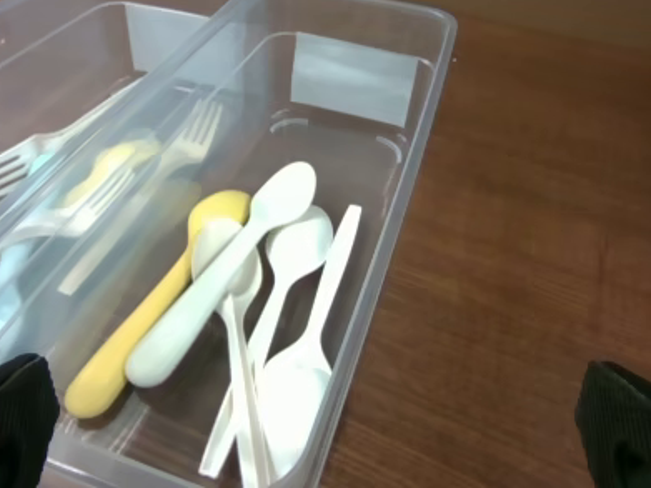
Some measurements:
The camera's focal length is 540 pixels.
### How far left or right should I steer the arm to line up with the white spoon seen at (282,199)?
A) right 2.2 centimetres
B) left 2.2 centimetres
B

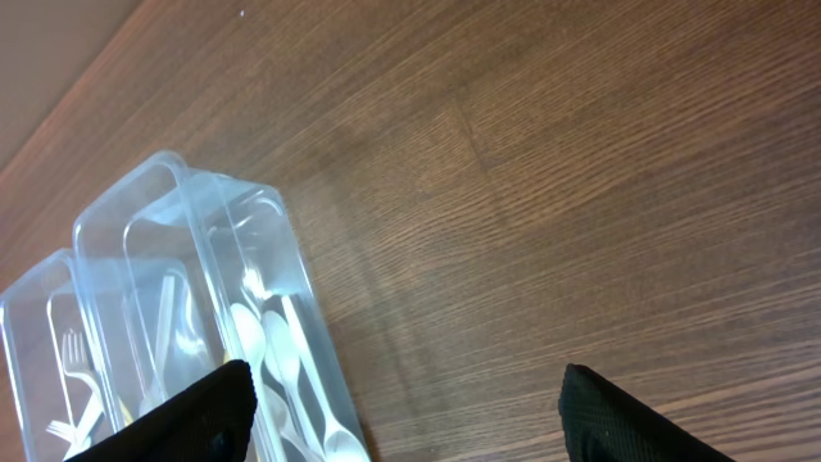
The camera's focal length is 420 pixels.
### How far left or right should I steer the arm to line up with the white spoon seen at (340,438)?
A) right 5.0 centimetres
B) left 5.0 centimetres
B

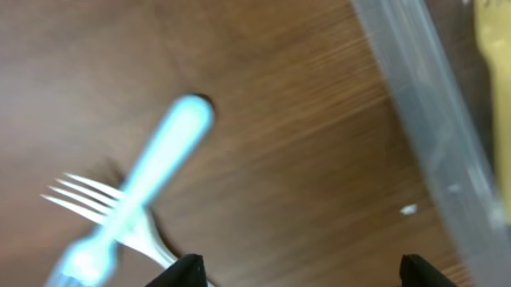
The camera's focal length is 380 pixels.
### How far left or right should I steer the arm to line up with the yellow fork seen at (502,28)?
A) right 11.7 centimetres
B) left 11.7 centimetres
A

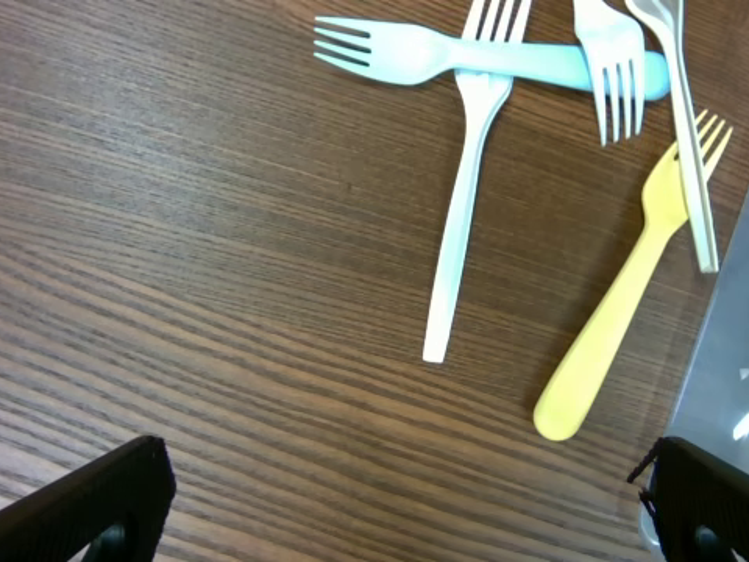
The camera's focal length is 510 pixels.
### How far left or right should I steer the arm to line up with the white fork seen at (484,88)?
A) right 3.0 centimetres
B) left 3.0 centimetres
A

